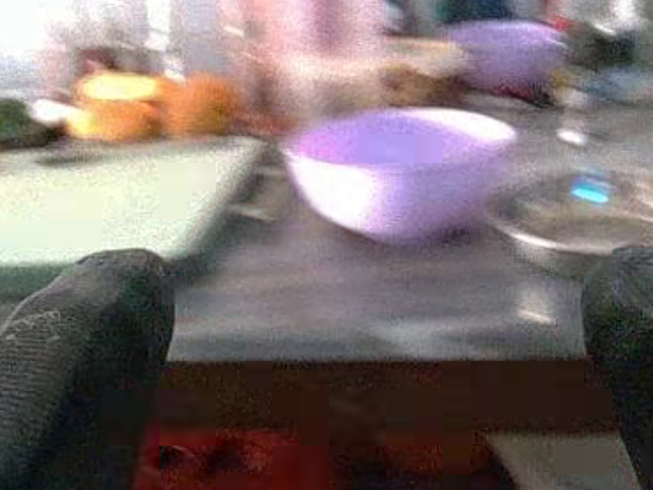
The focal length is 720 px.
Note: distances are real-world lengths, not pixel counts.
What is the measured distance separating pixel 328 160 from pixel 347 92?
140 millimetres

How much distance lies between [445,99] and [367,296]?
41.2cm

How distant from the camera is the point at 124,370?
8.0 cm

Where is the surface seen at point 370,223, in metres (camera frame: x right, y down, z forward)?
(0.024, -0.011, 0.391)

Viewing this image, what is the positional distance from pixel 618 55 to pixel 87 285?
2.712 feet

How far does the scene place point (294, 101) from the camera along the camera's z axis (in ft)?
1.940

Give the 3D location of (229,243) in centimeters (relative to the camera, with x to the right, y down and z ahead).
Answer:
(-6.4, -0.1, 47.6)

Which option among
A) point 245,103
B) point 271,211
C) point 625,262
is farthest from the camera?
point 245,103

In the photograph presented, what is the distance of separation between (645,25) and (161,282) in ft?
2.962

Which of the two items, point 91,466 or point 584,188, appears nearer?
point 91,466

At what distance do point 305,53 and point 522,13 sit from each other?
1.365 feet

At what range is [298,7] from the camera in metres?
0.563

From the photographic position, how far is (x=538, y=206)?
17.18 inches

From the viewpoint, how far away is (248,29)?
61.9cm

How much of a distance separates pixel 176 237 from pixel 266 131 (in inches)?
10.71

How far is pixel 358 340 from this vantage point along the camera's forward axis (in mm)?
355

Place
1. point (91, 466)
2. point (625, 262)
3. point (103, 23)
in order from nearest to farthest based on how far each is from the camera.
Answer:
point (91, 466) < point (625, 262) < point (103, 23)

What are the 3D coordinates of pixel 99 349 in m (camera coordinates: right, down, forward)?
(-0.023, 0.011, 0.073)

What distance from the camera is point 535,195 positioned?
438 mm

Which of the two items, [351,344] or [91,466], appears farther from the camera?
[351,344]

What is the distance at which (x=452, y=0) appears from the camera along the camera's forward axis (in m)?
0.865

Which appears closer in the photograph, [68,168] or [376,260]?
[376,260]

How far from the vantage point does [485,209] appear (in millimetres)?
428
